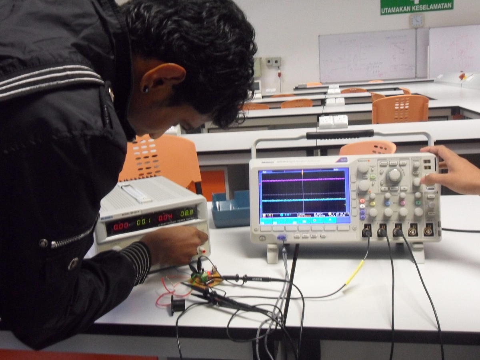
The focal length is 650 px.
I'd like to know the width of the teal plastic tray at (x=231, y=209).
Around 0.10 metres across.
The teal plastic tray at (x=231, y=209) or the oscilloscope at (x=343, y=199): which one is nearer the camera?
The oscilloscope, it seems.
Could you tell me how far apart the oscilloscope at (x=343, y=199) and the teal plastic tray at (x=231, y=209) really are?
Approximately 0.36 metres.
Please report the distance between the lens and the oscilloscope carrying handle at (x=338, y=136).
Estimated at 1.62 metres.
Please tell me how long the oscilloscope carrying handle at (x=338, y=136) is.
around 0.43 metres
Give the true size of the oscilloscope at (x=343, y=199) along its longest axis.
That's around 0.42 metres.
